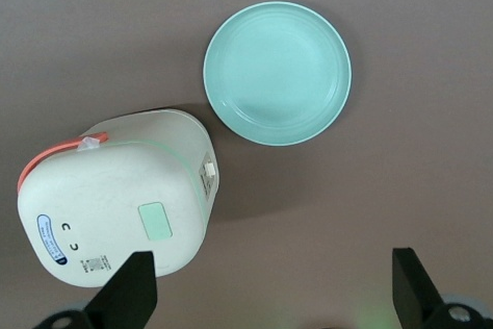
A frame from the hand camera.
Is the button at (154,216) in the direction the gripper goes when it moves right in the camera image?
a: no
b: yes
a

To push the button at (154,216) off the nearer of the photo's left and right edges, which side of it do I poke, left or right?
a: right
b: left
a

